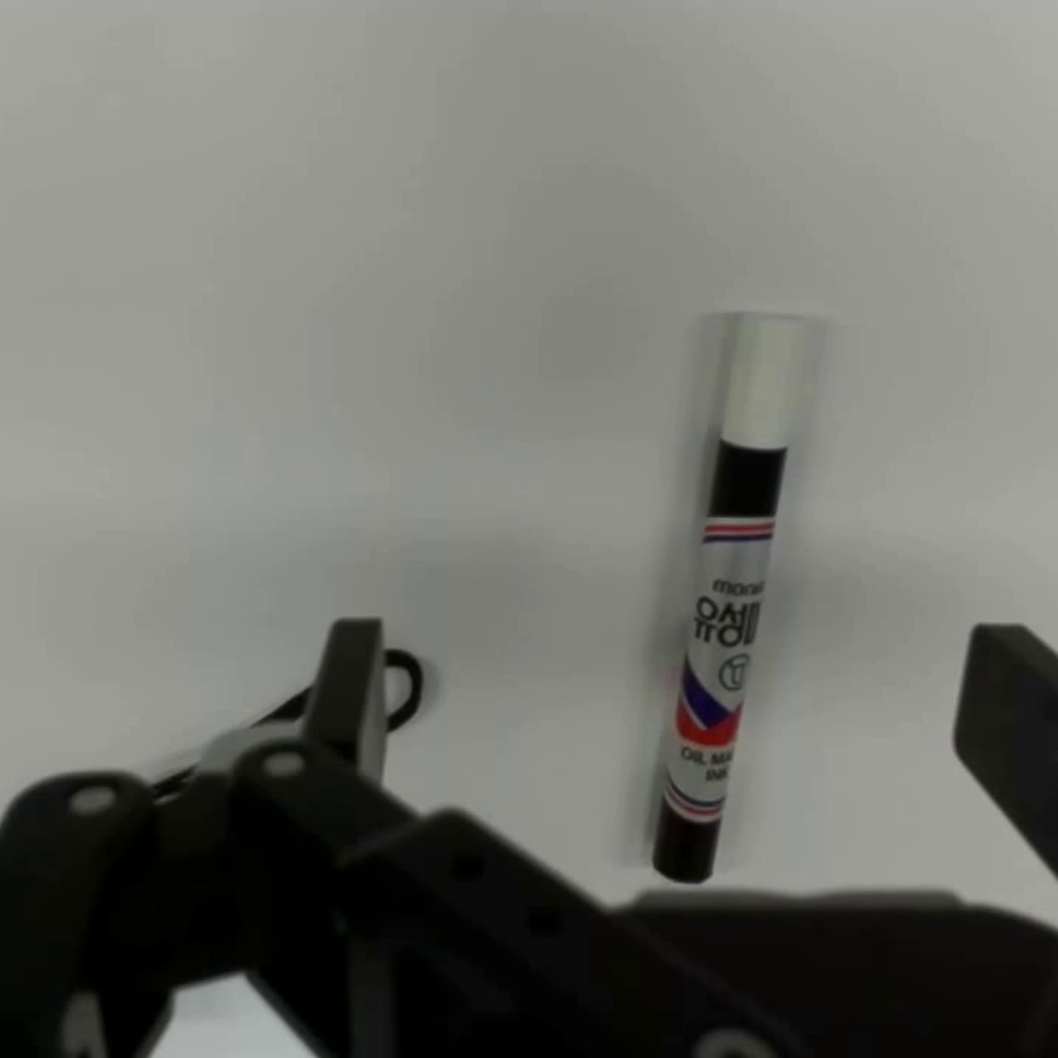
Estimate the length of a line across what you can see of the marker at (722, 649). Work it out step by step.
Real size ≈ 14.1 cm
Endpoints: (686, 880), (775, 315)
Apparent size = √((775 - 686)² + (880 - 315)²) = 572 px
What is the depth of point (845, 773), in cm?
28.3
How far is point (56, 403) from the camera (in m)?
0.253
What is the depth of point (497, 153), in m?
0.233
